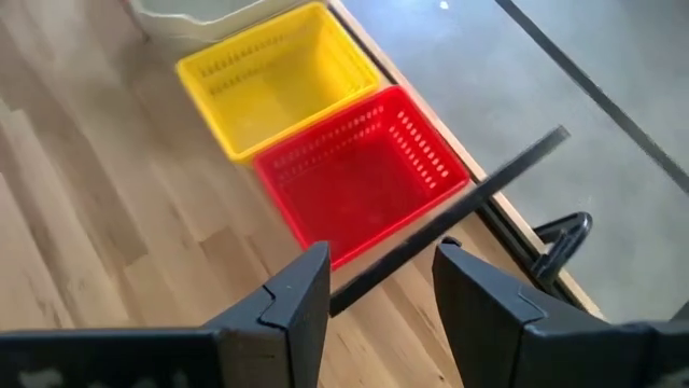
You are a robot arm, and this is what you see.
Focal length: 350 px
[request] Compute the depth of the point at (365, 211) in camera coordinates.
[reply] I'd say 36.0 centimeters.
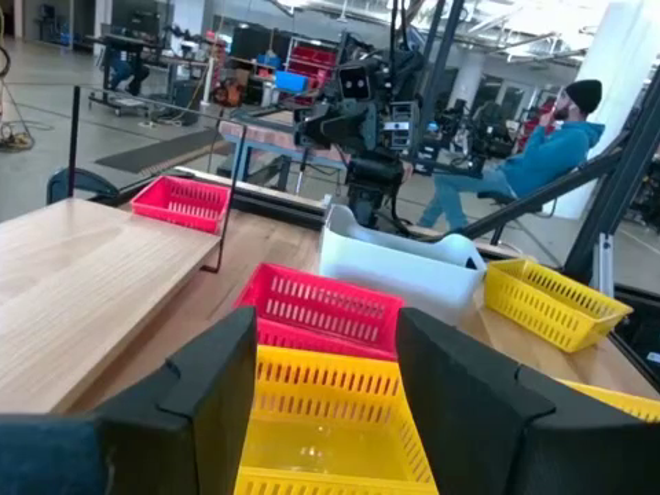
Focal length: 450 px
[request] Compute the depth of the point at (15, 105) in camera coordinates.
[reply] I'd say 373.1 centimeters.
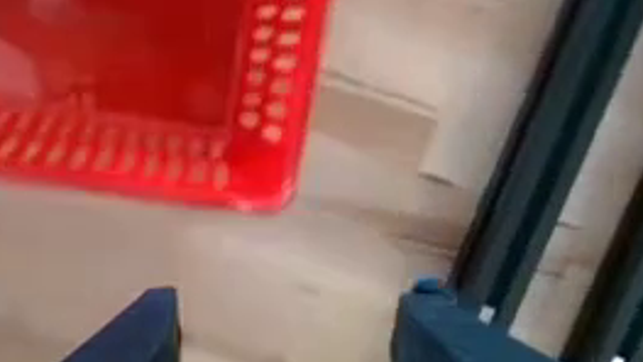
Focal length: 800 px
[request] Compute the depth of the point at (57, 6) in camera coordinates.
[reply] I'd say 25.8 centimeters.
